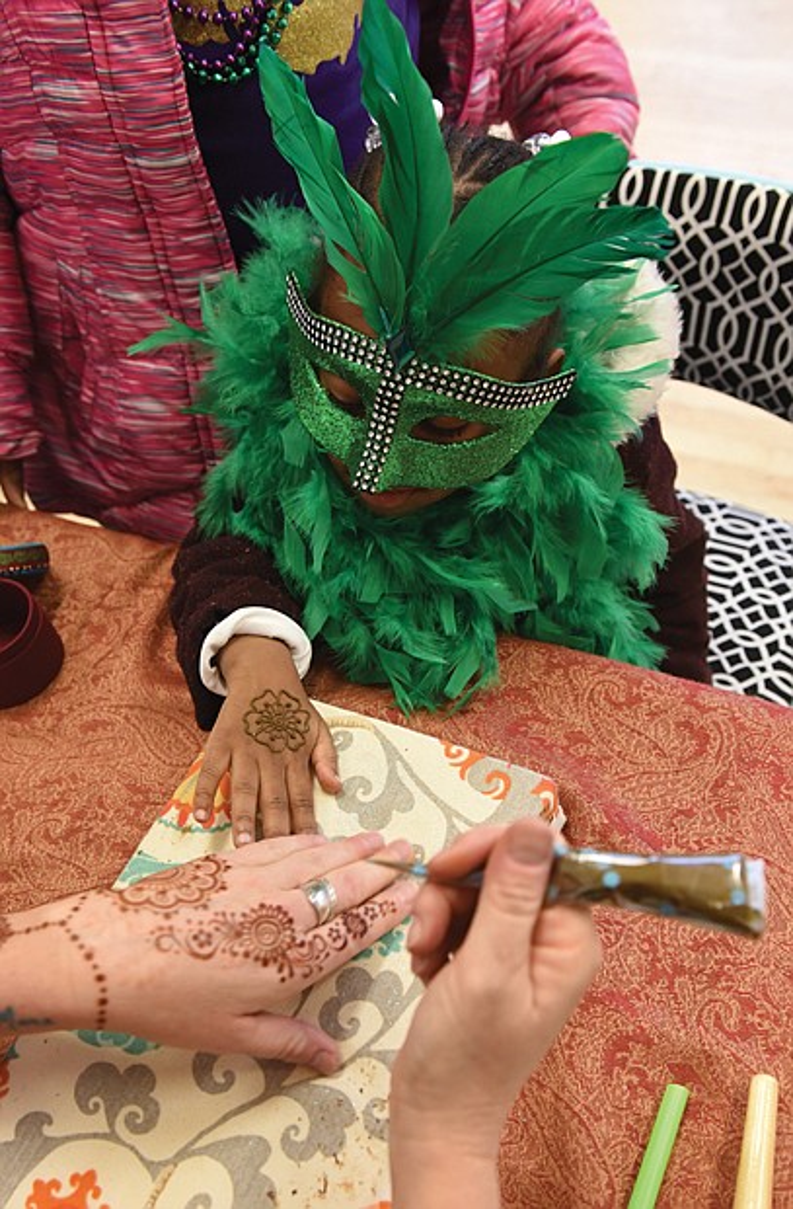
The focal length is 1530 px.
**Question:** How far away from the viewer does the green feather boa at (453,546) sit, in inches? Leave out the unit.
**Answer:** 35.3

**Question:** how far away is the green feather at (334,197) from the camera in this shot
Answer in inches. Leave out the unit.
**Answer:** 29.6

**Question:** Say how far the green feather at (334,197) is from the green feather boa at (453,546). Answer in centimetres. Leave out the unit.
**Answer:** 22.8

